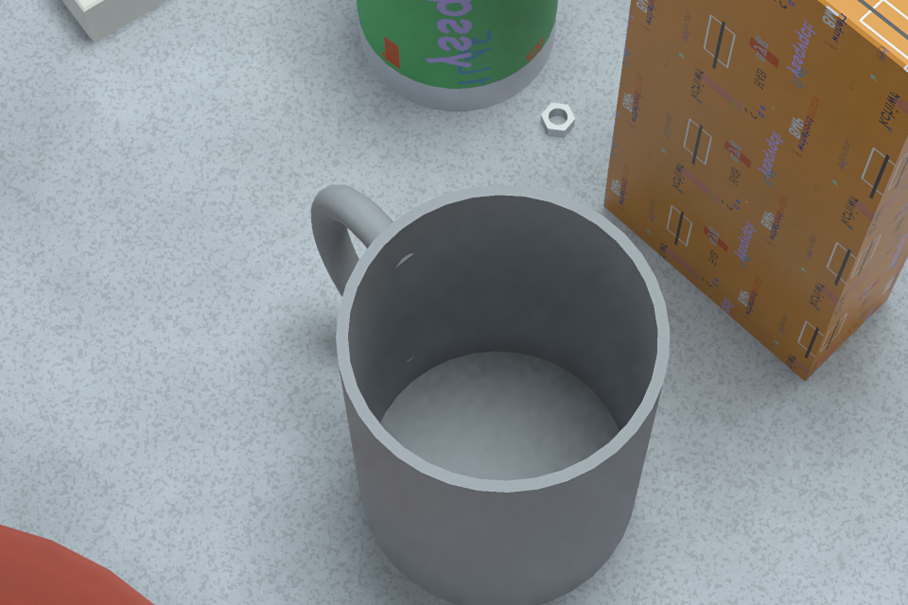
**Question:** Straight-line distance, the mug at (494, 384) to the nut at (557, 112), in centimeters?
**Answer:** 9.8 cm

**Question:** Straight-line distance, point (492, 334) to point (603, 183), in centimeters?
**Answer:** 7.2 cm

**Question:** Straight-line distance, point (610, 109) to point (110, 400), in centimeters?
**Answer:** 18.6 cm

**Question:** Straight-line distance, point (167, 315) to point (610, 114), in centimeters?
**Answer:** 15.7 cm

**Question:** Give me the range from the camera to the mug at (494, 384). [centimeters]
**Answer:** 60.4 cm

**Question:** the camera and the nut at (557, 112) less than 100 cm apart? Return a boolean.
**Answer:** true

